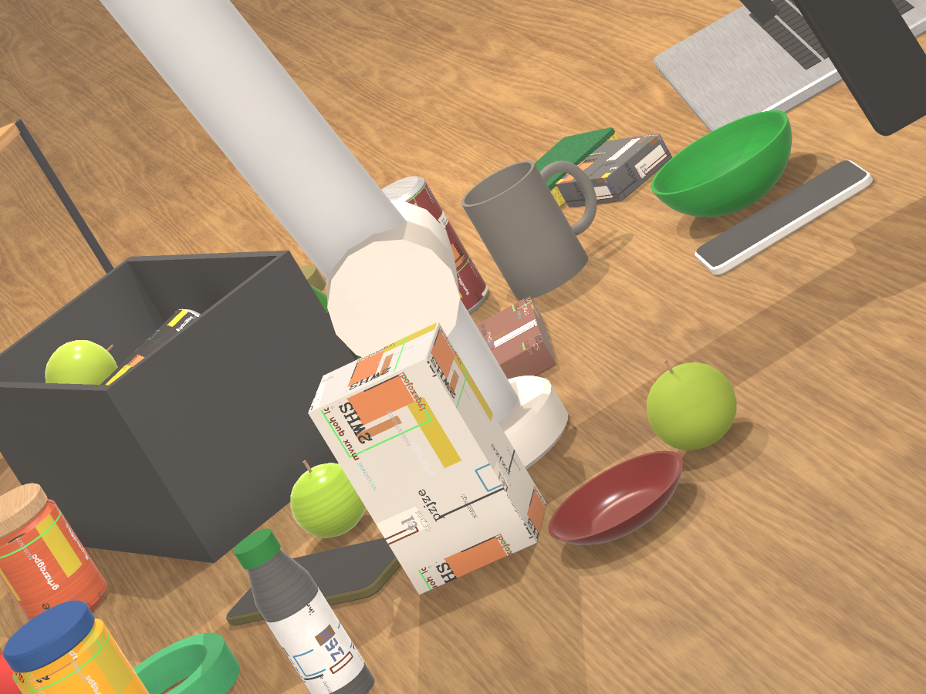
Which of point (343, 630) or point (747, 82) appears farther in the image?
point (747, 82)

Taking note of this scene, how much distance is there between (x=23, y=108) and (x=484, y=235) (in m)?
2.039

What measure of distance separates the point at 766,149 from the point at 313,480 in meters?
0.482

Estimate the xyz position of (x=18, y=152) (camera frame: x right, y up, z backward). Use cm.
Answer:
(-58.8, 25.8, -472.9)

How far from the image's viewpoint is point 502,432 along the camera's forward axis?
2597 mm

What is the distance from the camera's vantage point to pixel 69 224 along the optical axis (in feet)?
13.799

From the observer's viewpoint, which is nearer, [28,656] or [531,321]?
[28,656]

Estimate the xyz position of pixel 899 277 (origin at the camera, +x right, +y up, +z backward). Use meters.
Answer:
(0.324, 0.052, -2.652)

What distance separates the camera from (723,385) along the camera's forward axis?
2.535m

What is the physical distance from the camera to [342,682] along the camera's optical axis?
2472mm

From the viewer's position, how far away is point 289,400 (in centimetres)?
292.1

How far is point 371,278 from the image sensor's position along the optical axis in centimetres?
265.4

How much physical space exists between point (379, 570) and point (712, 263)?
0.412 m

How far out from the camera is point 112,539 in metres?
3.034

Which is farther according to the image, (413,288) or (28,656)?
(413,288)

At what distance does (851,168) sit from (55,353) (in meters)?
0.698

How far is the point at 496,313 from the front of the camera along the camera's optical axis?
10.086 ft
